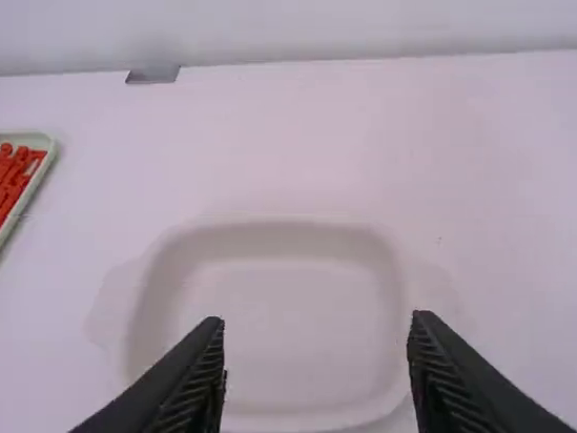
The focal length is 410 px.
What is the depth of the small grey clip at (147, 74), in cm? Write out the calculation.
Actual size ≈ 6.7 cm
Opposite edges: (127, 76), (177, 73)
Size in pixels = √((177 − 127)² + (76 − 73)²) = 50 px
Distance from the camera = focal length × actual size ÷ size in pixels = 410 × 6.7 ÷ 50 = 54.9 cm
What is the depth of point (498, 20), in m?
0.485
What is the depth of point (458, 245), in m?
0.335
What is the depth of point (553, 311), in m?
0.295
